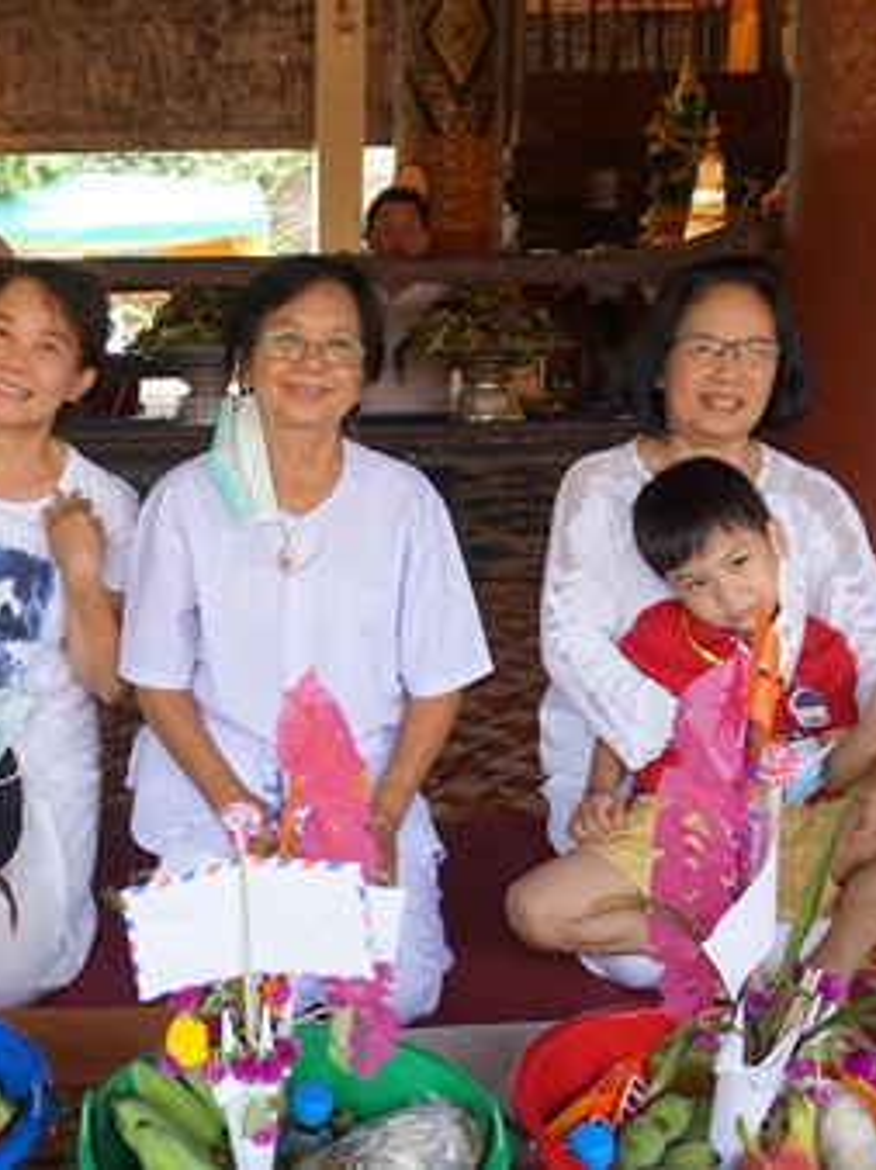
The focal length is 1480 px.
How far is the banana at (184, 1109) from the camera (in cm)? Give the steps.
Edge pixels: (130, 1070), (226, 1138)
True size ≈ 10.0 cm
Size in the image = √((226 − 130)² + (1138 − 1070)²) = 118 px
Depth = focal length × true size ÷ size in the image = 1480 × 10.0 ÷ 118 = 125.4 cm
